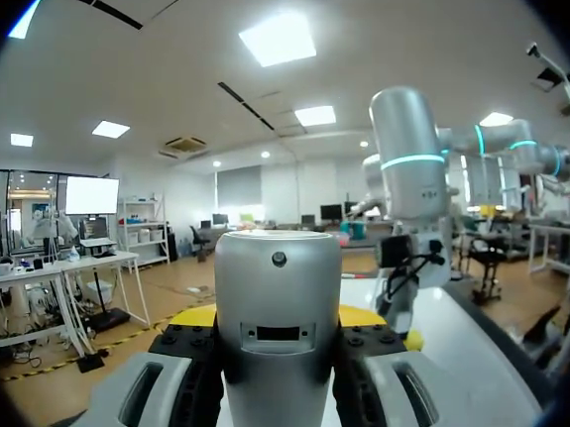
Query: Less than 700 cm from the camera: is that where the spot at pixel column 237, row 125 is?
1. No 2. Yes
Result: 2.
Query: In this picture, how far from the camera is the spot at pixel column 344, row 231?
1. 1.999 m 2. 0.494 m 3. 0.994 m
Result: 1.
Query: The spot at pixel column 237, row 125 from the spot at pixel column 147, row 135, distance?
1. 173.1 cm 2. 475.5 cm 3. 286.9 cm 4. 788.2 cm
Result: 1.
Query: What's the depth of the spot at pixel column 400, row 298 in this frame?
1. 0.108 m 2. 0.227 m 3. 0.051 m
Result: 2.
